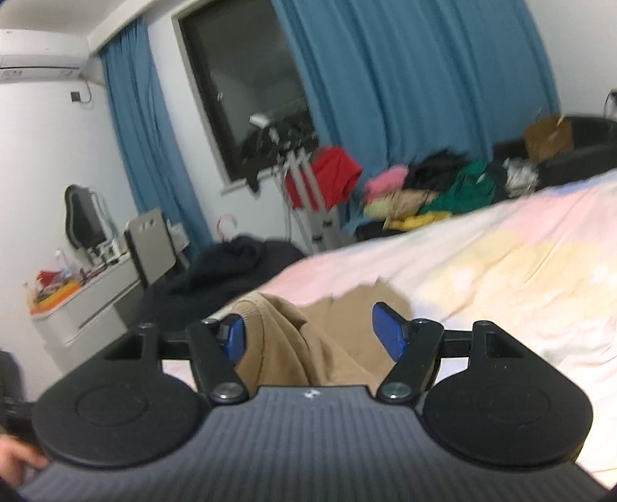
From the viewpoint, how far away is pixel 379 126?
144.3cm

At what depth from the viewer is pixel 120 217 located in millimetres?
1700

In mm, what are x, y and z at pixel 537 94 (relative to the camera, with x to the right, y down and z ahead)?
(1419, -912, 1221)

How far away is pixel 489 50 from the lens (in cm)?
119.1

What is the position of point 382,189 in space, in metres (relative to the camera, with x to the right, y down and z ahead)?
(0.344, -0.242, 1.390)

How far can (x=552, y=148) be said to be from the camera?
1044 millimetres

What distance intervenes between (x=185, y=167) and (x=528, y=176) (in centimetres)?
210.3

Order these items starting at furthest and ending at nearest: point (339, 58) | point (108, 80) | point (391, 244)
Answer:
point (108, 80) > point (339, 58) > point (391, 244)

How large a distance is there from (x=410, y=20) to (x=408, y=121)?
0.63 meters

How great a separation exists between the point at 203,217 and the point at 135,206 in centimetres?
59.1

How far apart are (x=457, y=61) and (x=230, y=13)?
1.55 metres

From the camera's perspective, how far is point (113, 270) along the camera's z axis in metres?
1.16

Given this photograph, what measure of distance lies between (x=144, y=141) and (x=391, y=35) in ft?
5.70

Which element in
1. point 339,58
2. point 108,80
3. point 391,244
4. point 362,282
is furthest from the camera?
point 108,80

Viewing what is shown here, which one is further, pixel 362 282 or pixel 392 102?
pixel 392 102

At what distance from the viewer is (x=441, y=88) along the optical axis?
1336 millimetres

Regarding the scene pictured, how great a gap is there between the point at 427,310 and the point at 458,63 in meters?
1.56

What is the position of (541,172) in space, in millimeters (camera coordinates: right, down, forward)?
(926, -266, 868)

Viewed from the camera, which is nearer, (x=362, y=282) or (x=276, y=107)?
(x=362, y=282)

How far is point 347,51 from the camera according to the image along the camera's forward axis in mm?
1333

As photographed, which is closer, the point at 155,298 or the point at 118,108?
the point at 155,298

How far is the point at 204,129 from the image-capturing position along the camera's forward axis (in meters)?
1.74

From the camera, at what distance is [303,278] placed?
2.180 ft
